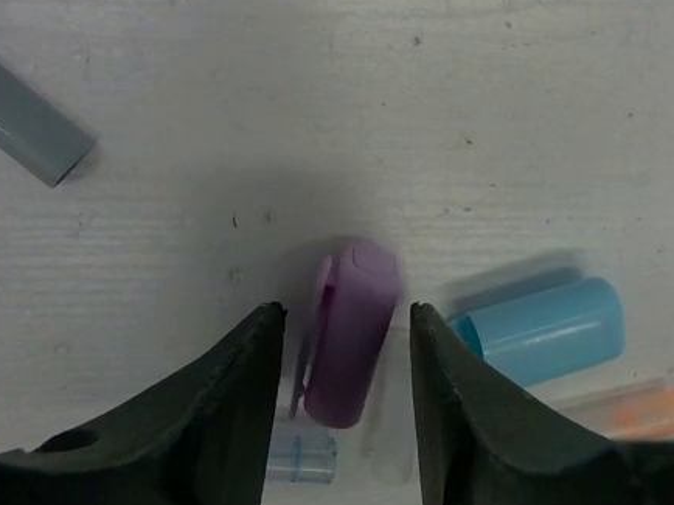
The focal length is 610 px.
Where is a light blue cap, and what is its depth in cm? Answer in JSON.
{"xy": [541, 336], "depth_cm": 15.4}
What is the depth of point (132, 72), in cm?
13.1
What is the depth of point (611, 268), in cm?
17.0
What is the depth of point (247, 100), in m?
0.137
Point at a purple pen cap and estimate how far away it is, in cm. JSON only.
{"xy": [357, 297], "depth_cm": 13.6}
